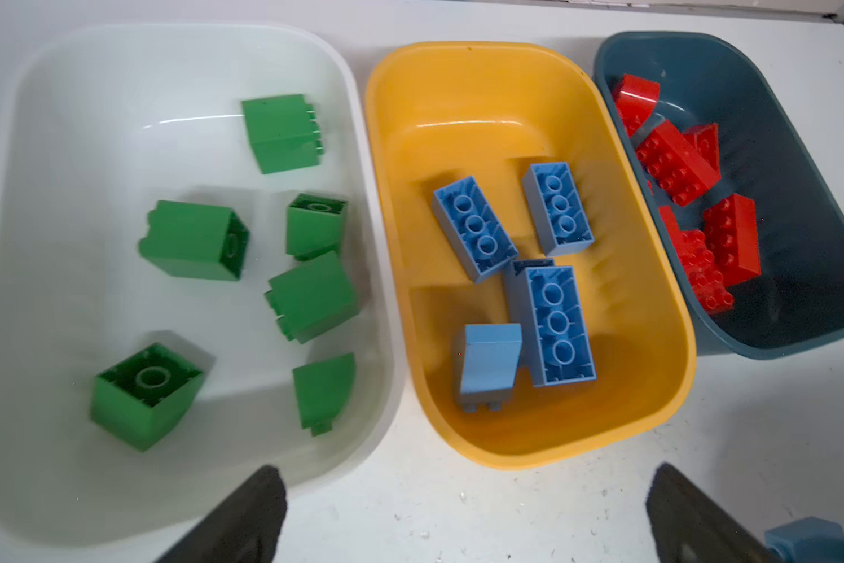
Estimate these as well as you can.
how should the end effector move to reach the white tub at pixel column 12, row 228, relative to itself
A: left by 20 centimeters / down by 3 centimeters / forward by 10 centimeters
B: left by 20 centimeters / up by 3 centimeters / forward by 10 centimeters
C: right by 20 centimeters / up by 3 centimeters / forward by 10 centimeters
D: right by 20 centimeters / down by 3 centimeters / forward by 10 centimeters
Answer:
B
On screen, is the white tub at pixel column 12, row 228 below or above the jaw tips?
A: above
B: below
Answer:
A
